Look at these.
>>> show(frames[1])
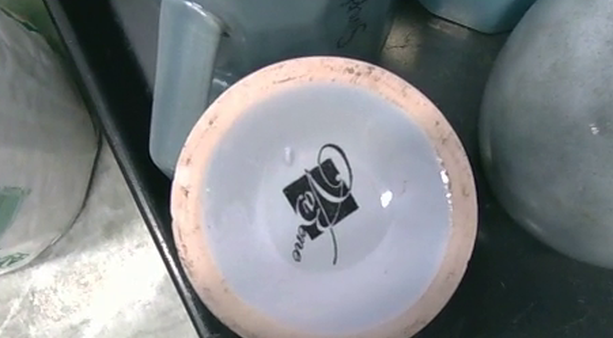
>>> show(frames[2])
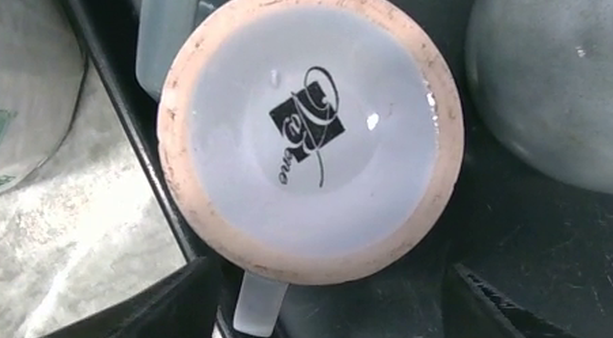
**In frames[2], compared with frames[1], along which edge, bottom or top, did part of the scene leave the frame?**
top

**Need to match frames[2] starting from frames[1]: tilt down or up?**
down

